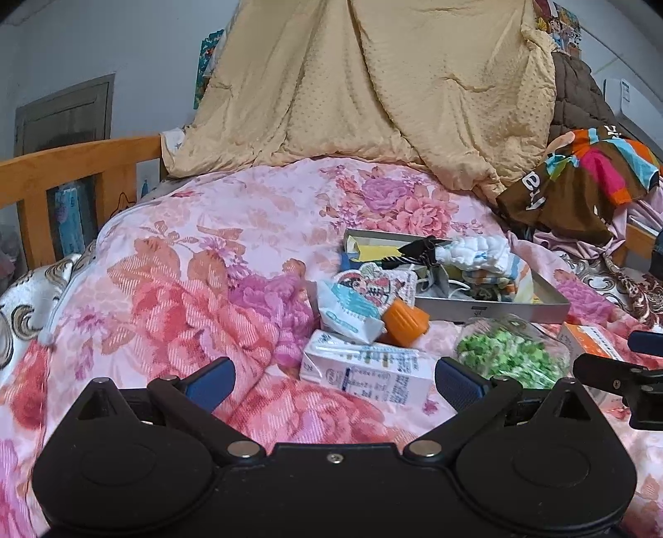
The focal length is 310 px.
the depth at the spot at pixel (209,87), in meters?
Somewhere near 0.862 m.

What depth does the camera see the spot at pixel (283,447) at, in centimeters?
6.1 cm, roughly.

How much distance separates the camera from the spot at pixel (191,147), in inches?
I'd say 24.7 in.

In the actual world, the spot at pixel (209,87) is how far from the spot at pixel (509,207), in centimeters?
Roughly 103.2 cm.

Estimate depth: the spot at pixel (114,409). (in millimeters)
That's 66 mm.

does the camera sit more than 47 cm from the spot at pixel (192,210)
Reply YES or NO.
NO

